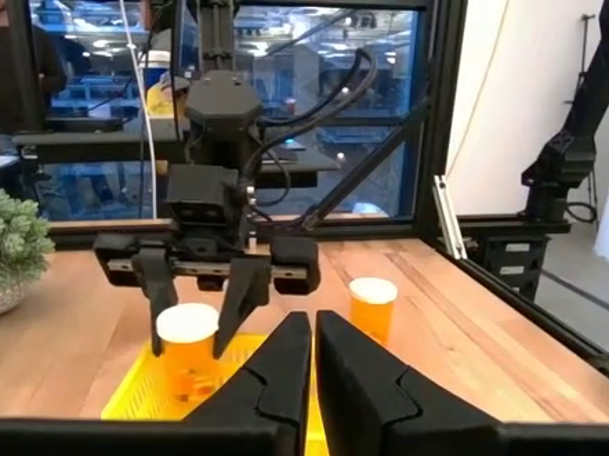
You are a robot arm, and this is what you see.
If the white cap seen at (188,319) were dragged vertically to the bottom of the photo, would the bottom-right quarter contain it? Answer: no
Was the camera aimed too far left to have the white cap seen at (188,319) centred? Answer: no
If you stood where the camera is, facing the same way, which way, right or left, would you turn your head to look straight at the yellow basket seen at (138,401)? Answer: left
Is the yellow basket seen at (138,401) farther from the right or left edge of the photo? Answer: right
